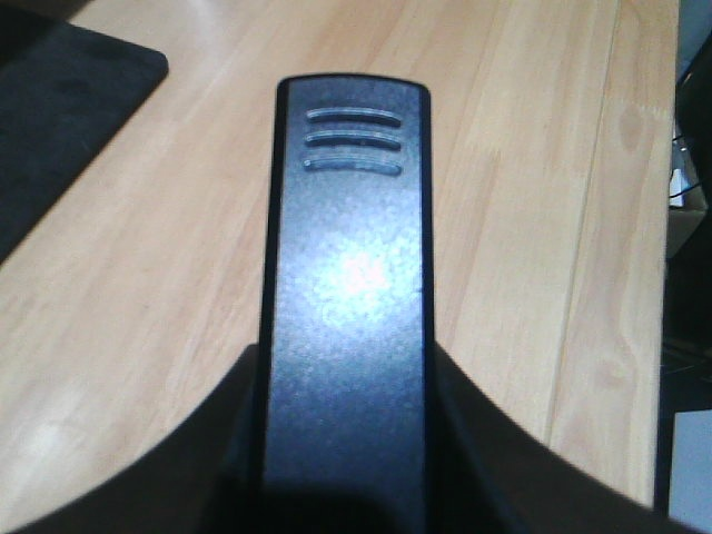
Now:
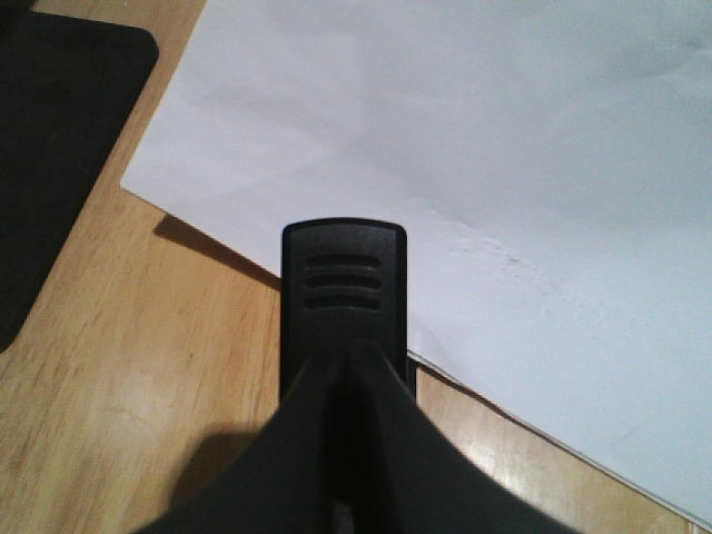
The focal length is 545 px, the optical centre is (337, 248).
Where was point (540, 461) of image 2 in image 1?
hidden
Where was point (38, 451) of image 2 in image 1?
out of view
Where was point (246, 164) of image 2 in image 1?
[225, 165]
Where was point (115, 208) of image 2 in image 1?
[104, 185]
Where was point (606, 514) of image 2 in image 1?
hidden
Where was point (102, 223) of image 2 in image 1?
[92, 192]
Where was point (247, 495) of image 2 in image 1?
on the gripper
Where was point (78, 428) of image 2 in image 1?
[34, 354]
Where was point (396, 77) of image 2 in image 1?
hidden
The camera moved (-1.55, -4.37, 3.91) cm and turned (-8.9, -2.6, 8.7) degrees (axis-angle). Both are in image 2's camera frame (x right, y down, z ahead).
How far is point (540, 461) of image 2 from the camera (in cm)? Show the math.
Same point in image 1: hidden, so can't triangulate
Depth by eye ≈ 19.0 cm
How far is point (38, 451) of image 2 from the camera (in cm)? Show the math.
Same point in image 1: out of view, so can't triangulate
Depth by eye ≈ 21.4 cm
